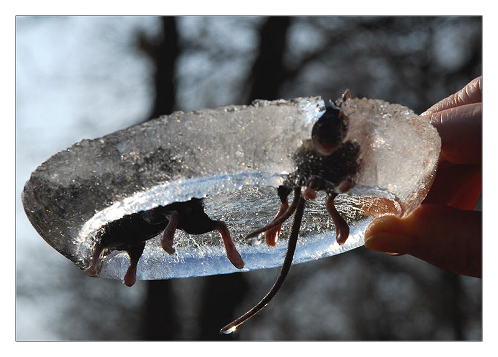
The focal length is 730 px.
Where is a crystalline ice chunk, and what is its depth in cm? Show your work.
Position in the image: (225, 181)
Edges: (25, 209), (436, 156)
Apparent size = √((436 - 25)² + (209 - 156)²) = 414 px
Physical size ≈ 15.5 cm
Depth = focal length × physical size / apparent size = 730 × 15.5 / 414 = 27.3 cm
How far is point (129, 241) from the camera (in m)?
0.319
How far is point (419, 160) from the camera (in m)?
0.279
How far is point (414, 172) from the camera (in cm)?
27.9
